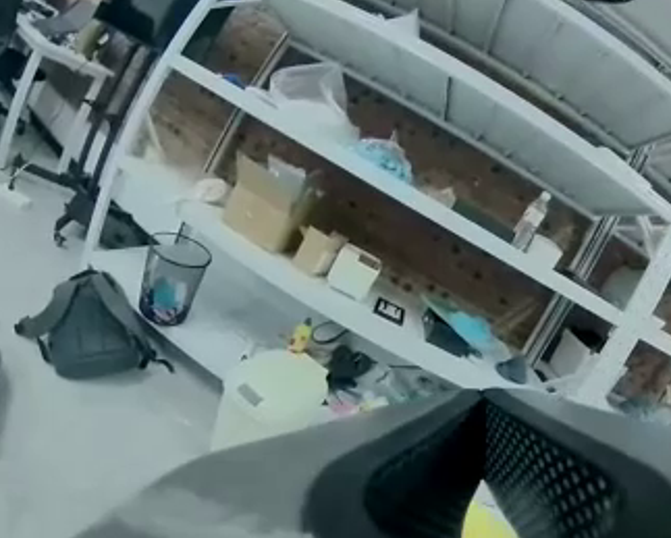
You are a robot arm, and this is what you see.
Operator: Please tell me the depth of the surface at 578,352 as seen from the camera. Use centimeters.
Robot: 108.7
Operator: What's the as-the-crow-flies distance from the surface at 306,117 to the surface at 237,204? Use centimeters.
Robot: 36.8
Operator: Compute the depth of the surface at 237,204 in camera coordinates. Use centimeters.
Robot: 108.9
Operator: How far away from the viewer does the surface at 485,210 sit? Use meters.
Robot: 1.356
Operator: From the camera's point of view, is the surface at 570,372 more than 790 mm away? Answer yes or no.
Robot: yes
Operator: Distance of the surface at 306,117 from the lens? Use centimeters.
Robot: 104.8
